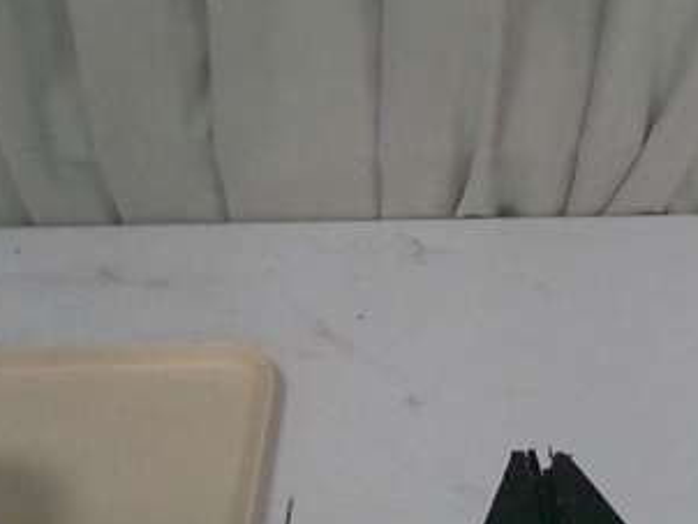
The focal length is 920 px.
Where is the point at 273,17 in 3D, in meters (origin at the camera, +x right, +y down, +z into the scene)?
(-0.040, -0.134, 0.510)

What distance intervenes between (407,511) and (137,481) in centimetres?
12.7

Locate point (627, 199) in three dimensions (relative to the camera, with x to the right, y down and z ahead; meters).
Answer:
(0.183, -0.041, 0.592)

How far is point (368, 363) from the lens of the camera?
0.50 meters

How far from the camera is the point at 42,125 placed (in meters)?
0.57

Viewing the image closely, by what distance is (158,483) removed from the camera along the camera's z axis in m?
0.43

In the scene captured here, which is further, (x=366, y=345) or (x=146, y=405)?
(x=366, y=345)

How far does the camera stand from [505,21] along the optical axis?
49.4 cm

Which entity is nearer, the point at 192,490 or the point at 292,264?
the point at 192,490

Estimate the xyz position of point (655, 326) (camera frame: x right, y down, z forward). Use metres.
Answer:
(0.174, 0.037, 0.510)

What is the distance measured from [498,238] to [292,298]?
141mm

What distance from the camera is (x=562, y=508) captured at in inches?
3.33

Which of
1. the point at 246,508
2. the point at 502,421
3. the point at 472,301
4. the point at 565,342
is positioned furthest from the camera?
the point at 472,301

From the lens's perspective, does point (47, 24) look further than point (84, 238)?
No

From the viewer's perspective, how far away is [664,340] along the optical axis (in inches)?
19.67

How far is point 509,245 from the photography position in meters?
0.59

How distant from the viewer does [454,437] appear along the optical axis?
0.45 metres

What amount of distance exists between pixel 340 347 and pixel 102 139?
0.643ft

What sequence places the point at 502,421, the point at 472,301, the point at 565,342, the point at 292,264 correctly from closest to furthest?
the point at 502,421, the point at 565,342, the point at 472,301, the point at 292,264

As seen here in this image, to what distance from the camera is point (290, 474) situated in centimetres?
43.5

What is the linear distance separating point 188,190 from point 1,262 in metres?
0.13

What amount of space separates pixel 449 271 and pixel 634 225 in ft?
0.45
